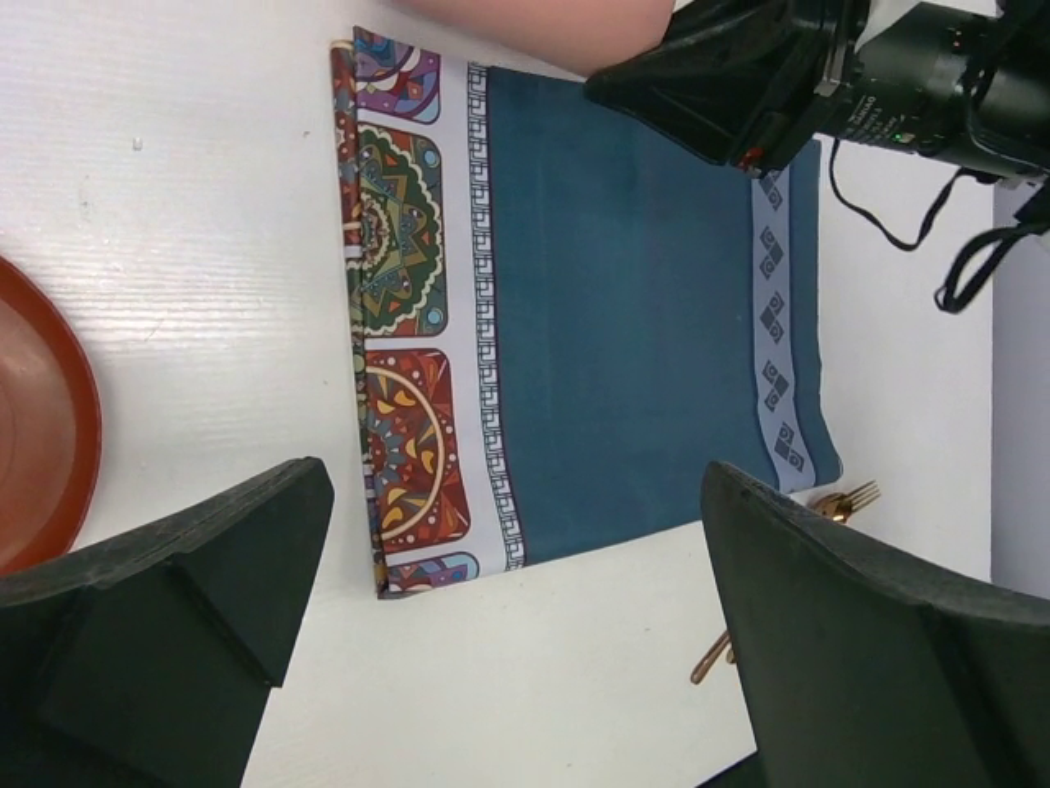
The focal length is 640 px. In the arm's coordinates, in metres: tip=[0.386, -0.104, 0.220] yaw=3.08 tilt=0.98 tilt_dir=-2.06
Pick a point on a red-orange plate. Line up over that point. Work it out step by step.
Red-orange plate: pixel (50, 394)
Going straight down, the gripper lands at: (310, 418)
Offset right in the image ≈ -0.108 m
Offset up in the image ≈ 0.013 m
Image right, in the arm's axes = (cos(yaw), sin(yaw)) = (cos(3.08), sin(3.08)) = (-0.998, 0.062)
Image up, in the arm's axes = (-sin(yaw), cos(yaw)) = (-0.062, -0.998)
Move = offset right · image right + offset up · image up = -0.108 · (-0.998, 0.062) + 0.013 · (-0.062, -0.998) = (0.107, -0.020) m
New position = tip + move = (0.386, -0.104) + (0.107, -0.020) = (0.493, -0.124) m
Distance to move = √(0.107² + (-0.020)²) = 0.109 m
Already lined up (within 0.02 m)? 0.109 ≥ 0.02, so no
